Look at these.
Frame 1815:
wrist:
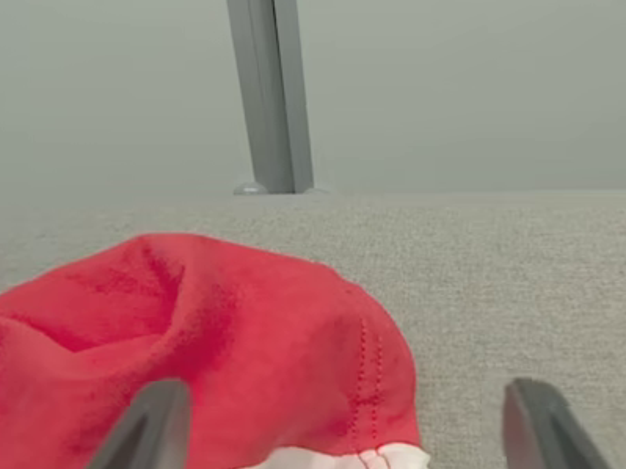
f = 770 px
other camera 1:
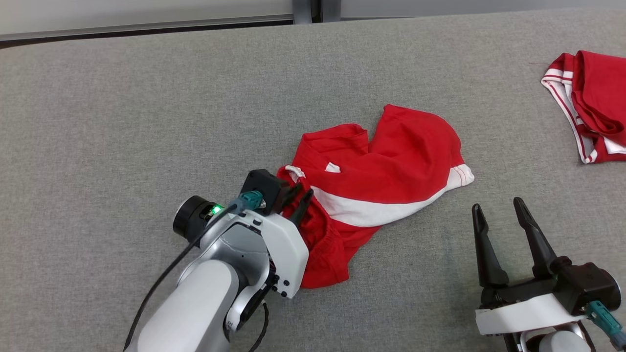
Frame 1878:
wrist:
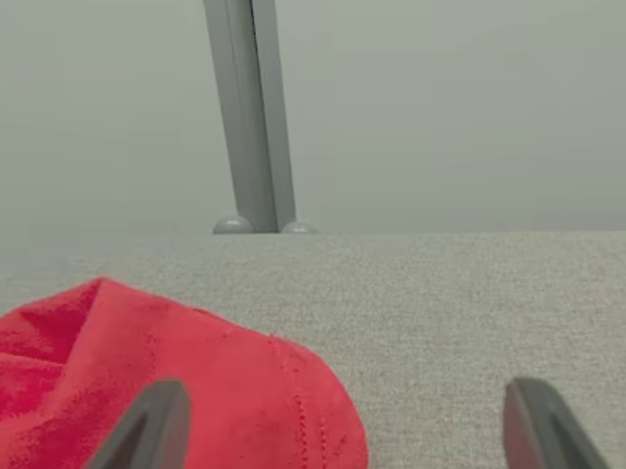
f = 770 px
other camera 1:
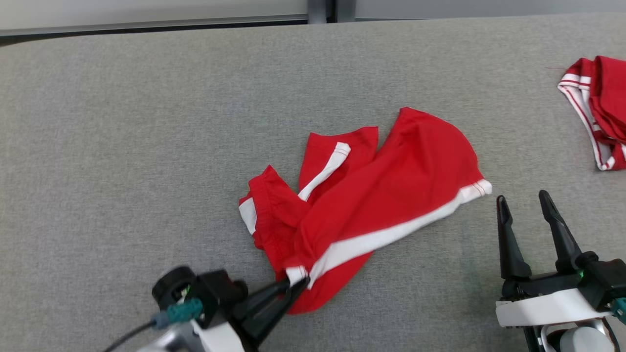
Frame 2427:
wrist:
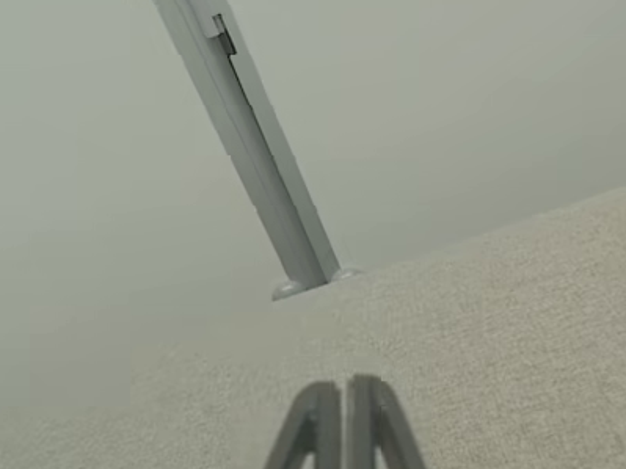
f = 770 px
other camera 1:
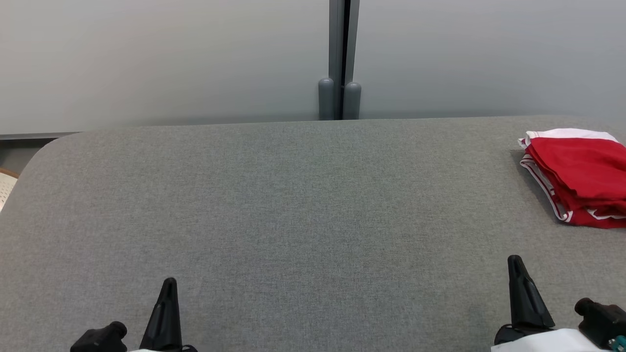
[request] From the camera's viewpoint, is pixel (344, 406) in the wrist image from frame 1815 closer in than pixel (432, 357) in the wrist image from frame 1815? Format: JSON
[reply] {"answer": true}
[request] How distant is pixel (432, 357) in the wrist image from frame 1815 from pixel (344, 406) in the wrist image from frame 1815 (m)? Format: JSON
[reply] {"answer_m": 0.053}
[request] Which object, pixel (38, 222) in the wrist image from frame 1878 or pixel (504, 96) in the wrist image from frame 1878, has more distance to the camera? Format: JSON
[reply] {"answer": "pixel (38, 222) in the wrist image from frame 1878"}
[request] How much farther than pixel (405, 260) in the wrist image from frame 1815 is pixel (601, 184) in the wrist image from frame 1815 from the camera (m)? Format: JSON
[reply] {"answer_m": 0.370}
